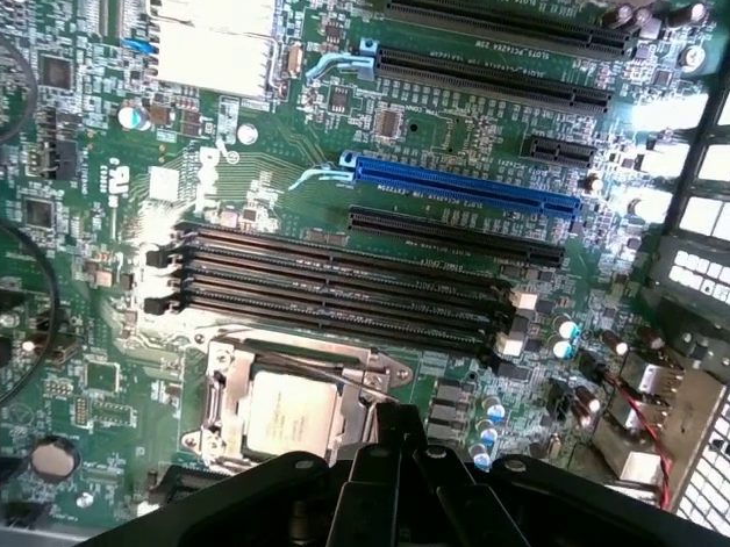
the spot at pixel (95,330) depth value:
0.208 m.
point-to-point distance the spot at pixel (95,330)–the spot at pixel (529,468):
0.194 m.
the spot at pixel (42,267) camera depth:
0.185 m.
line length the spot at pixel (42,267) to the spot at pixel (529,33):
0.210 m.
camera depth of the spot at pixel (500,328):
0.193 m.
